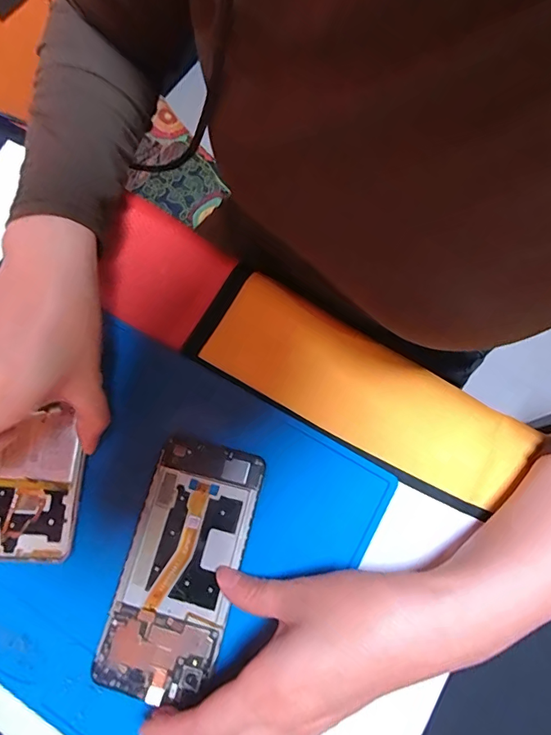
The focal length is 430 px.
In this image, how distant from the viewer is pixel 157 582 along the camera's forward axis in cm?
26.8

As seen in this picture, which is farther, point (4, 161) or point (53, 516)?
point (4, 161)

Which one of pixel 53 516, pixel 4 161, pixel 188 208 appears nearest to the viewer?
pixel 53 516

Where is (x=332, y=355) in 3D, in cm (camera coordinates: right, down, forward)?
(4.3, -0.9, 32.0)

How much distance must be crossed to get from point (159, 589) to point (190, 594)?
0.020 meters

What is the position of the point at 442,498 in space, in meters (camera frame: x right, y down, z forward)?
(0.112, 0.088, 0.287)

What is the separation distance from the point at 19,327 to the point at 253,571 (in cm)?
20.2

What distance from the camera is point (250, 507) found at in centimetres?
27.9

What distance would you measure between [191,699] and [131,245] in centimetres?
31.6

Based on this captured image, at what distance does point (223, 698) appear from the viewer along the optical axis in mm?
208

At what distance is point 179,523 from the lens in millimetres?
279

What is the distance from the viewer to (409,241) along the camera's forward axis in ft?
0.705

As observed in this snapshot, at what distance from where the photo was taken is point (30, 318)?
24.2 centimetres

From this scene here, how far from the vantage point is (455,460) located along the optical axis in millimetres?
295

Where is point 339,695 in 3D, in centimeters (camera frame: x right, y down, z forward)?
(3.0, 15.6, 20.3)

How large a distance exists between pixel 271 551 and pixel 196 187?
1.068 metres

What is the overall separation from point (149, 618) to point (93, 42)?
15.17 inches

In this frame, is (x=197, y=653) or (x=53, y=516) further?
(x=53, y=516)

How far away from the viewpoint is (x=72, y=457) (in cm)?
29.0

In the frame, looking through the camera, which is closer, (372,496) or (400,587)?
(400,587)

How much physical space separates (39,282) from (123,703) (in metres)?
0.250

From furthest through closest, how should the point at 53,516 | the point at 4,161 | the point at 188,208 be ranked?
1. the point at 188,208
2. the point at 4,161
3. the point at 53,516

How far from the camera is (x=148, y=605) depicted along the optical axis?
10.38 inches
